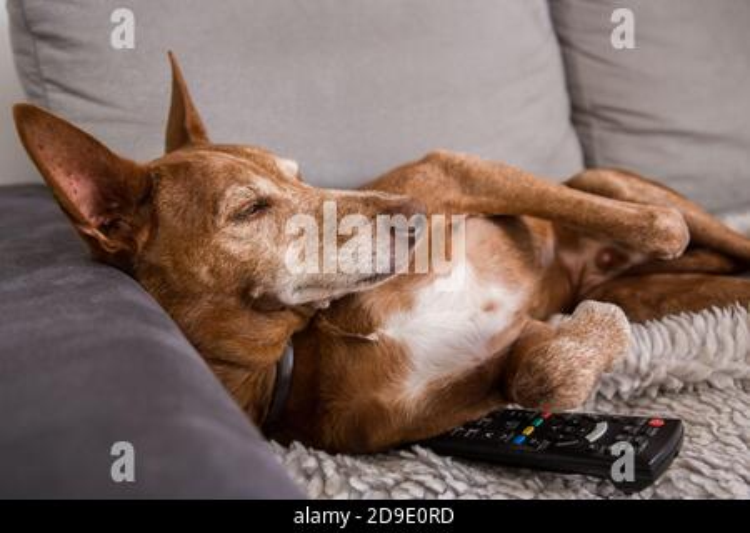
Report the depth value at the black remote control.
84.5cm
